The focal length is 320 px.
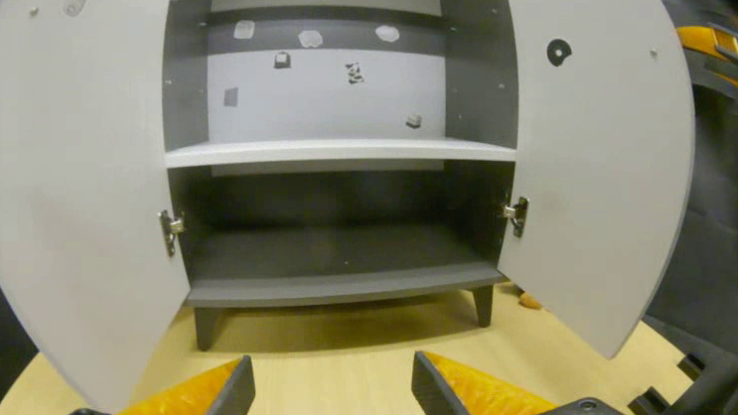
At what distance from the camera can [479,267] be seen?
42.4 centimetres

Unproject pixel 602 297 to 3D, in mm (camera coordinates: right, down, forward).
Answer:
(236, 95, 241)

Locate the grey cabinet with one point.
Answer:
(336, 158)

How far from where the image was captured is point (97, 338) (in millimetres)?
150

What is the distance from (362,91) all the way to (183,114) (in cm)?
33.9

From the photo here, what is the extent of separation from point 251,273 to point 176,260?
0.365 ft

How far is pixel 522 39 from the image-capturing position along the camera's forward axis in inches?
13.47

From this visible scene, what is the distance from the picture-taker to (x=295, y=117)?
58.2 centimetres

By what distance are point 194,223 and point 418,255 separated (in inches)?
13.36

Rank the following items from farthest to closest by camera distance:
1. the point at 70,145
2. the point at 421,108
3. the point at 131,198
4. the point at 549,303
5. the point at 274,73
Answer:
the point at 421,108, the point at 274,73, the point at 549,303, the point at 131,198, the point at 70,145

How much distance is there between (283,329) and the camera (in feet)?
1.474

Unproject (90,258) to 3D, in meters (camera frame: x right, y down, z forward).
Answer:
(-0.201, 0.040, 0.162)

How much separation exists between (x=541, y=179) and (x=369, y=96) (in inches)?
15.19

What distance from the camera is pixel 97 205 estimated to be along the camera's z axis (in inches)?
6.99

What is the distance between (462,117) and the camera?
22.29 inches

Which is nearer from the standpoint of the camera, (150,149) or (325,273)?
(150,149)

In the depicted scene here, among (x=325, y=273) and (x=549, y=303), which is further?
(x=325, y=273)

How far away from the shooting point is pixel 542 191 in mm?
344
